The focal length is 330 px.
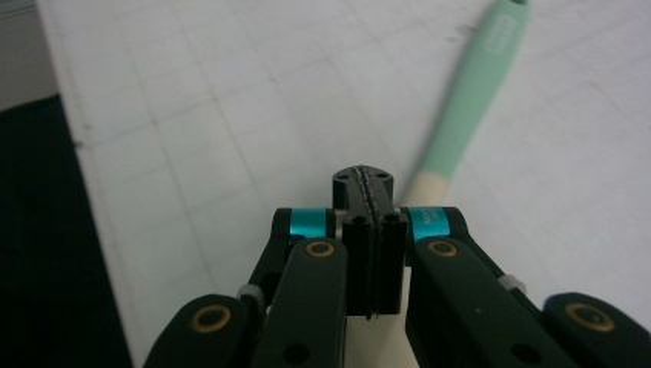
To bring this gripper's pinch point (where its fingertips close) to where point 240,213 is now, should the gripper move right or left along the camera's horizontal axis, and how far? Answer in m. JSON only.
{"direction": "left", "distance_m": 0.037}

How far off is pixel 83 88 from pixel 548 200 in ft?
0.576

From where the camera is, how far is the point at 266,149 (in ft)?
0.391

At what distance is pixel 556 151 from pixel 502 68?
0.134 feet

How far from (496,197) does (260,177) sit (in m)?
0.082

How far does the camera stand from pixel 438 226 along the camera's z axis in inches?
2.93

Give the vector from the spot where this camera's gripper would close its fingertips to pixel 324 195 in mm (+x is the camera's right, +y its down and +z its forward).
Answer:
(-9, -3, 1)

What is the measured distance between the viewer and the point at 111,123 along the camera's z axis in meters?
0.121

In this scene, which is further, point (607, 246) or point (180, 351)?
point (607, 246)

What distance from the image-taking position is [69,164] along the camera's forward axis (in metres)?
0.214

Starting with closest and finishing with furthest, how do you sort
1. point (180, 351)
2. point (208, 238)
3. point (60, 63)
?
point (180, 351) < point (208, 238) < point (60, 63)

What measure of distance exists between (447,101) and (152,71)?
0.382 ft

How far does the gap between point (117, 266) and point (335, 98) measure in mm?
93

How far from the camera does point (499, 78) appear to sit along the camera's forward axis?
0.446 feet

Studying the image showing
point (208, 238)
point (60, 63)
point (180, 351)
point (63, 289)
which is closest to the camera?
point (180, 351)

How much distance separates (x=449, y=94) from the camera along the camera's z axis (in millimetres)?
131

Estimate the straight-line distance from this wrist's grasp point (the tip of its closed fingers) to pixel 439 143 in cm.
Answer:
4.1

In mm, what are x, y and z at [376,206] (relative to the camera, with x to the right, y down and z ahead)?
(12, 5, 79)

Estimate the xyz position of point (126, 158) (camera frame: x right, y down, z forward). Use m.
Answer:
(-0.069, -0.009, 0.116)

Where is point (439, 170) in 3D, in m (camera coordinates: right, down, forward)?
(0.040, -0.004, 0.118)

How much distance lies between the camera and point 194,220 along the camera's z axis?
0.108 metres

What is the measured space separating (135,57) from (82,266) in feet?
0.460

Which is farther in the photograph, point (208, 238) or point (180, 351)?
point (208, 238)

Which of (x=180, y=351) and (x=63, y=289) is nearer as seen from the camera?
(x=180, y=351)

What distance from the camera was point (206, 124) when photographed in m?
0.122

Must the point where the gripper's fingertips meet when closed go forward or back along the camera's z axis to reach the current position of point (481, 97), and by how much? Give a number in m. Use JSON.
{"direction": "forward", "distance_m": 0.019}

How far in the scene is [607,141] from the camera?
0.125 metres
